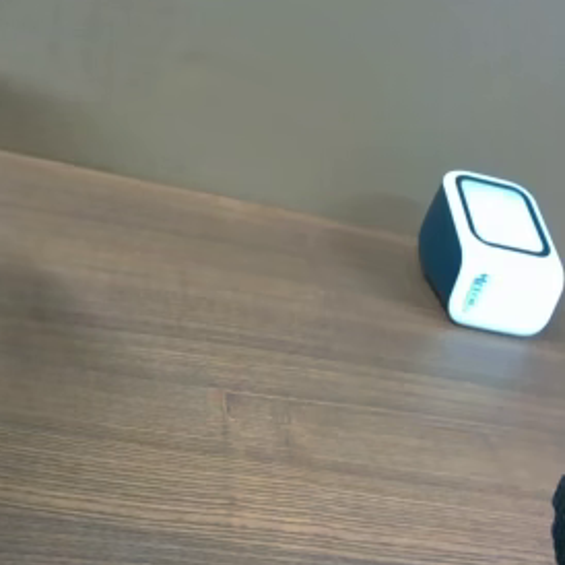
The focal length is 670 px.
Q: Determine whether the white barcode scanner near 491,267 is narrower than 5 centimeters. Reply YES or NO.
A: NO
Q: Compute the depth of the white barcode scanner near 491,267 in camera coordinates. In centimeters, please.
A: Roughly 50.7 centimeters from the viewpoint.
